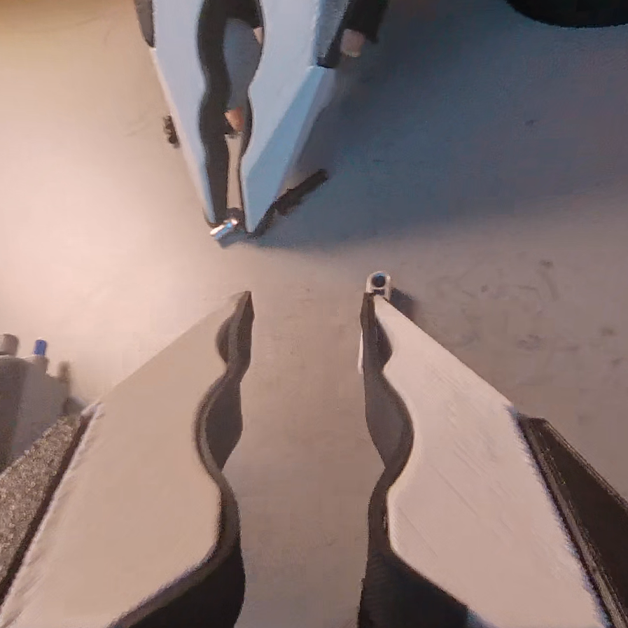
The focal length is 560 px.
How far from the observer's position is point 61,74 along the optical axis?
0.326m

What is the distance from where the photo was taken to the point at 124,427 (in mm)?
92

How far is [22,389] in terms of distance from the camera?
0.598 feet

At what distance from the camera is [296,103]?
0.198 metres

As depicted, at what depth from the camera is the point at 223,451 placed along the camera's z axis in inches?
4.10

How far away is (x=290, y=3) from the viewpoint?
0.623 feet
